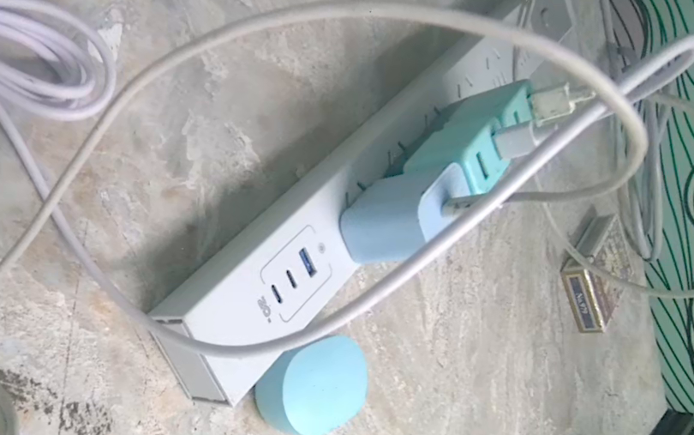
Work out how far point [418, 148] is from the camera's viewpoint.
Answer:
Approx. 31.8 centimeters.
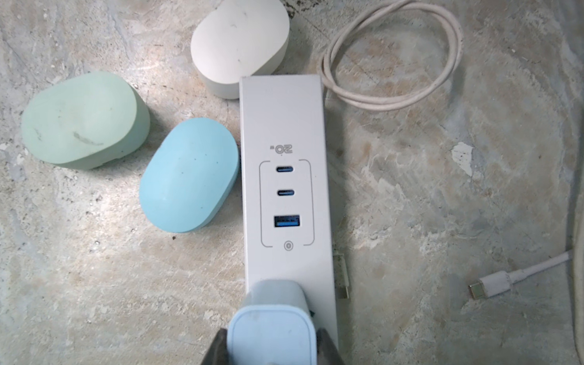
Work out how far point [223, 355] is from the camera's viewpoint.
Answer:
Approx. 7.7 centimeters.
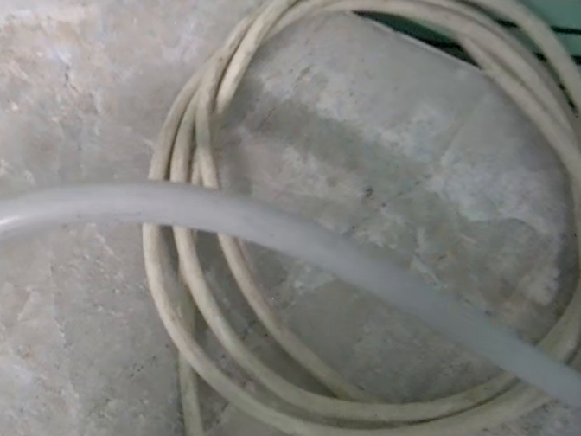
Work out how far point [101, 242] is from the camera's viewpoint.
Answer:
Approx. 13.3 centimeters.
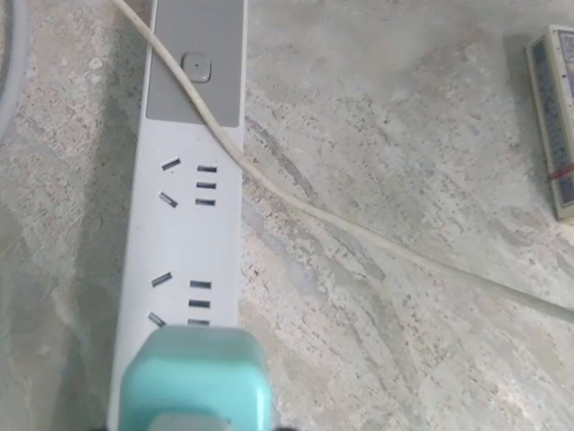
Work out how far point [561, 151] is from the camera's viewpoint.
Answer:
Approx. 27.0 centimeters.
